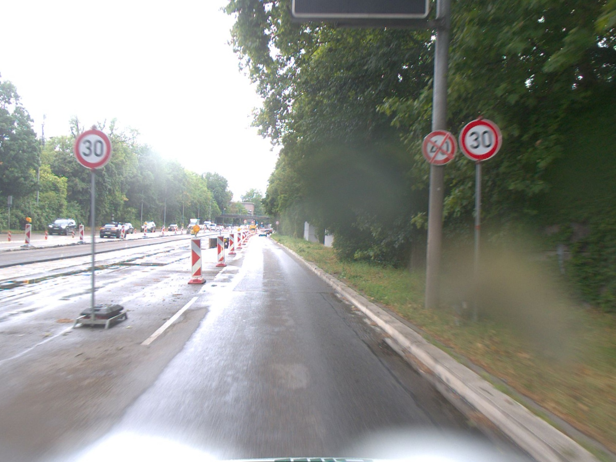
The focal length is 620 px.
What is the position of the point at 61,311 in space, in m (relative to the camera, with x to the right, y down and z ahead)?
(-4.46, 1.39, 11.12)

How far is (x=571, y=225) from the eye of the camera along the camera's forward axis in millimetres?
12254

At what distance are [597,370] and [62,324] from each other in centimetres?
764

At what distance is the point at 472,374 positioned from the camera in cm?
621

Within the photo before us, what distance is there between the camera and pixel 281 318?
10942 mm

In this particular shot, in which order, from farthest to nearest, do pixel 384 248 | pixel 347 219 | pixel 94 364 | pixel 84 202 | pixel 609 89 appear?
pixel 84 202
pixel 347 219
pixel 384 248
pixel 609 89
pixel 94 364

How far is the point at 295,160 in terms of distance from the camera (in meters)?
29.5

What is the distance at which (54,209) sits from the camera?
233ft

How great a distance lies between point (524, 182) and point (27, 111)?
198ft

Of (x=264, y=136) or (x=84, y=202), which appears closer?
(x=264, y=136)

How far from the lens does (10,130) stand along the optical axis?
5741 centimetres

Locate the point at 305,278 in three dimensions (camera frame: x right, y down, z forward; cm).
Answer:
(-10, 147, 2006)

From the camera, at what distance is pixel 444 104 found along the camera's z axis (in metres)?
11.1

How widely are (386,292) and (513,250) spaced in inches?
110

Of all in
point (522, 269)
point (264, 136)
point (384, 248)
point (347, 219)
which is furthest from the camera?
point (264, 136)

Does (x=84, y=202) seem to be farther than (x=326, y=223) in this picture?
Yes

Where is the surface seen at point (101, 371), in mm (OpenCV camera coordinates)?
(-2213, 1440, 6615)

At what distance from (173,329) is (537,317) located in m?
5.76

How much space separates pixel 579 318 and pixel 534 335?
1.90 meters

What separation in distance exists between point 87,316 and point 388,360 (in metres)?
4.99

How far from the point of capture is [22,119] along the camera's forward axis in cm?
6024

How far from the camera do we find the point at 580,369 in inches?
242
